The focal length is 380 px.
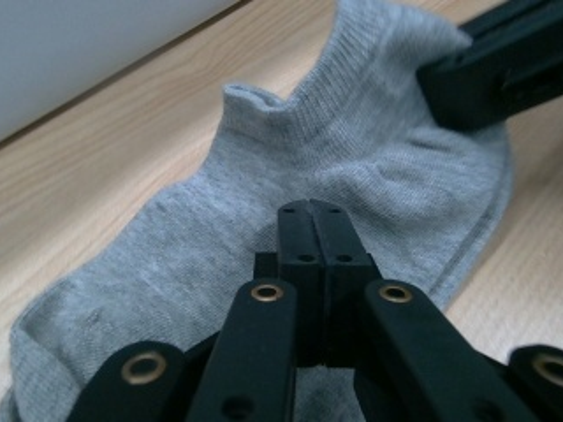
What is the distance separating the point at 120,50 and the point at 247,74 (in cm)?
5.0

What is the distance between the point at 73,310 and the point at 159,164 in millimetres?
57

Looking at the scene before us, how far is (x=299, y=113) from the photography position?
0.329ft

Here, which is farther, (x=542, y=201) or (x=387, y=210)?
(x=542, y=201)

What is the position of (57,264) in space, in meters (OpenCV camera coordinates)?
(-0.067, 0.016, 0.111)

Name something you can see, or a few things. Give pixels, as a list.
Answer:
- sock (250, 255)

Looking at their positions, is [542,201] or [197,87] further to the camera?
[197,87]

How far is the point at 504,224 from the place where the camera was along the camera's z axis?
126 mm

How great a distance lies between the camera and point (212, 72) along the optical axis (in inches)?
6.22

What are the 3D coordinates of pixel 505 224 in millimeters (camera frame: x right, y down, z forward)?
(73, 4, 126)

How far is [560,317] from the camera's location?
4.37 inches

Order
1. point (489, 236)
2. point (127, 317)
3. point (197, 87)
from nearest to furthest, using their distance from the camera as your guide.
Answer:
point (127, 317) < point (489, 236) < point (197, 87)

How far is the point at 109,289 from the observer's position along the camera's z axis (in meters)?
0.098

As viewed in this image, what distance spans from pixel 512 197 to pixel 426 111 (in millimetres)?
50

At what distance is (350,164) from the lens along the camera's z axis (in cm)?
10.6

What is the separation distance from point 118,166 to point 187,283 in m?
0.056

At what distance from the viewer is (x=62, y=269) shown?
0.111 meters

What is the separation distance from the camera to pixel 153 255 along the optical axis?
0.104m
